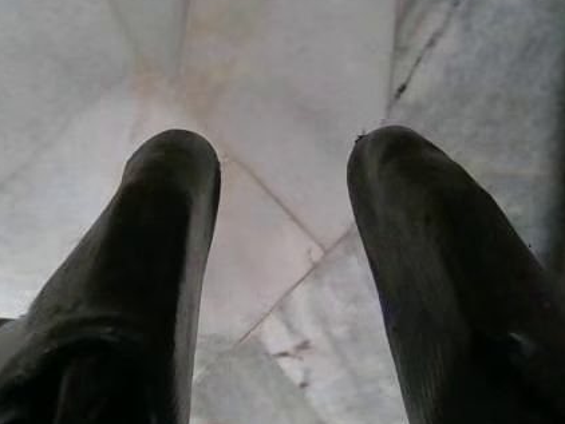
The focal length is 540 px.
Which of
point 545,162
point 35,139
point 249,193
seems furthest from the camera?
point 545,162

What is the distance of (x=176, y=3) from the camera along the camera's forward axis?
2.063 ft

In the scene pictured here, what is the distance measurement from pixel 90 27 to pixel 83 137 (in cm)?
12.4

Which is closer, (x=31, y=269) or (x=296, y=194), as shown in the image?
(x=31, y=269)

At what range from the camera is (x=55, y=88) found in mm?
605

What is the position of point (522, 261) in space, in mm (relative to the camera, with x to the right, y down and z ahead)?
(30, 6, 68)

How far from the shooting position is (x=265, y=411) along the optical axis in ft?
2.298

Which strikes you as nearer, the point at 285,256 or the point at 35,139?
the point at 35,139

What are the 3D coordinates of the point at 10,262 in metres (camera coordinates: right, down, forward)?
(-0.303, 0.057, 0.601)

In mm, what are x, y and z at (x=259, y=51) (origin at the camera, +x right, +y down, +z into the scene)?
(-28, -191, 650)

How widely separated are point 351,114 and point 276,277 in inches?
8.77

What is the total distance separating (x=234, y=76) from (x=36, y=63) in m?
0.221

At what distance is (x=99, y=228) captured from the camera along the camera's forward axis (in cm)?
7.7

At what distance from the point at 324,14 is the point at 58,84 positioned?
1.056 ft

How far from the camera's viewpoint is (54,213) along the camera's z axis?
1.985 ft

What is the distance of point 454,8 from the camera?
70.3 cm

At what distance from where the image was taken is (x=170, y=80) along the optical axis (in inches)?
24.70

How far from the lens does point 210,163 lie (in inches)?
3.56

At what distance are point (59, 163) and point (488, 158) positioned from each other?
1.745 ft

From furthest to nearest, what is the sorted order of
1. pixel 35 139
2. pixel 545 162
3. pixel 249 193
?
pixel 545 162 → pixel 249 193 → pixel 35 139

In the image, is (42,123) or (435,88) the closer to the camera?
(42,123)

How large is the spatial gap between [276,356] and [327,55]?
381mm

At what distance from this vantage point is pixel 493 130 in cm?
72.2
